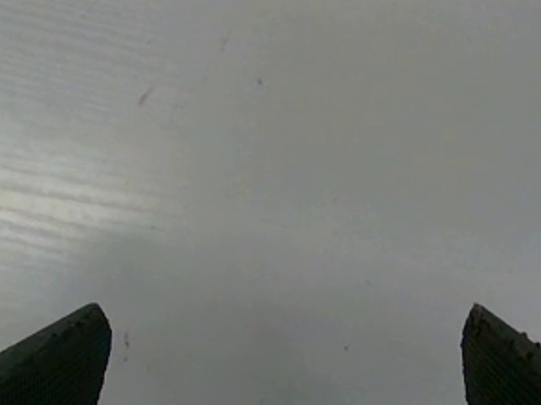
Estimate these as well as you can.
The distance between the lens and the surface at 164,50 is 31 centimetres.
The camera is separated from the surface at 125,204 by 30 centimetres.
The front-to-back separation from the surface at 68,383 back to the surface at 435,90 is 21 centimetres.
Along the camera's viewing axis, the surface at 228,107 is 32 centimetres out.
